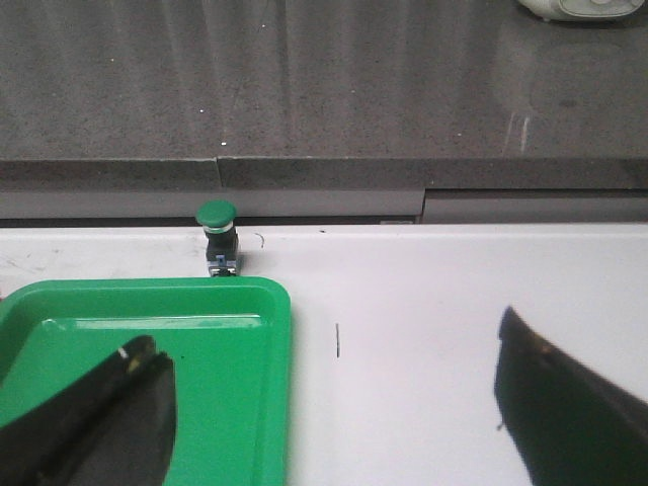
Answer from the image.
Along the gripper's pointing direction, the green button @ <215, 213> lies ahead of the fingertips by 35.7 centimeters.
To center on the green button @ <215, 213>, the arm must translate left.
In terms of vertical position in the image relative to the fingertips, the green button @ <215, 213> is further up.
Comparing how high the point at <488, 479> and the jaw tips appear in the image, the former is lower.
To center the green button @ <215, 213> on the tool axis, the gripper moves 10.7 centimeters to the left and 8.1 centimeters down.
